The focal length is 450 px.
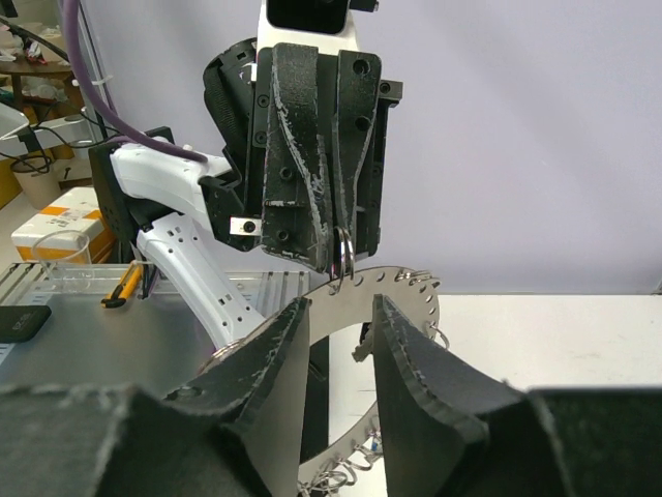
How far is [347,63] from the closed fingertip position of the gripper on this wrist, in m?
0.127

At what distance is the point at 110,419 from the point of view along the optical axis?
0.032 m

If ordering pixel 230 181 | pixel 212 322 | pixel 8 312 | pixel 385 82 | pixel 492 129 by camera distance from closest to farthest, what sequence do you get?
pixel 385 82 < pixel 230 181 < pixel 212 322 < pixel 492 129 < pixel 8 312

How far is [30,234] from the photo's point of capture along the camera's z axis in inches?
47.48

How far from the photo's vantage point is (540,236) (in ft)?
2.671

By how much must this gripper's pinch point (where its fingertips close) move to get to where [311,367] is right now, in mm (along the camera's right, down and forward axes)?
(-33, 165, 544)

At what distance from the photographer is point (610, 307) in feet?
2.613

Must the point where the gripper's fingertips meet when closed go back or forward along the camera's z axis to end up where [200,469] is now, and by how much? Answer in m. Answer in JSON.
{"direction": "back", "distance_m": 0.102}

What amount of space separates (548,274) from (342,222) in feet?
2.681

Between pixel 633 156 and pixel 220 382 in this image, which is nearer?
pixel 220 382

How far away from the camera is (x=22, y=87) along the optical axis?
7.740 ft

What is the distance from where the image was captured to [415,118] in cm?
69.7

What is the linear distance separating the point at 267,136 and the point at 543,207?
69.3 cm

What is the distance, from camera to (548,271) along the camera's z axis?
85.9 centimetres

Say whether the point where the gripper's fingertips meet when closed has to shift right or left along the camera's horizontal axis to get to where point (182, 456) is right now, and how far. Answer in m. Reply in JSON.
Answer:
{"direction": "left", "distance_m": 0.017}

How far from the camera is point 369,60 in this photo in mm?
218

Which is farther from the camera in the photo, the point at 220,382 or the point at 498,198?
the point at 498,198

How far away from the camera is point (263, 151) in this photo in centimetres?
23.6

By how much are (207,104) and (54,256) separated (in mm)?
1078

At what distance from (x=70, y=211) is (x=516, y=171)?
1.206 meters

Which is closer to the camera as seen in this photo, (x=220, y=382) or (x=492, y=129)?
(x=220, y=382)

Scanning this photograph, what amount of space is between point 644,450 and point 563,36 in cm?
73.8

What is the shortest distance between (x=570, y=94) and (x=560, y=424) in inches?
30.19

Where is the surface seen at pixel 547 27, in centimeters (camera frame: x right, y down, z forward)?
(30.5, -31.0, 61.5)

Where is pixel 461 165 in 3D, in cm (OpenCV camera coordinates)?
(21.8, -13.9, 73.8)

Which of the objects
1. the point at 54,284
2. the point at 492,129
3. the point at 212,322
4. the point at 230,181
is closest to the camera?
the point at 230,181

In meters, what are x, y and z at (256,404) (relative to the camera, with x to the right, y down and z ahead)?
(-0.011, 0.023, 0.067)
